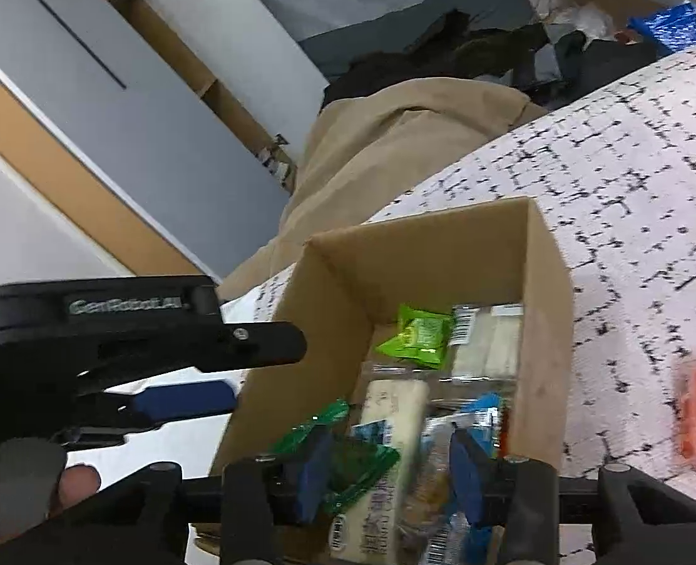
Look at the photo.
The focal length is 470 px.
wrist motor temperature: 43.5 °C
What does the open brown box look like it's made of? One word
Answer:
Cardboard
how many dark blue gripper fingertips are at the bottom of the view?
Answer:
There are two dark blue fingertips.
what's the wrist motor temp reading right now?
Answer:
The wrist motor is at 43.5 °C.
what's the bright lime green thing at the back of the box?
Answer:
a small wrapped packet
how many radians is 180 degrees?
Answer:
pi, about 3.14 radians
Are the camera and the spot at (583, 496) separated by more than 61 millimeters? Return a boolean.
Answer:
true
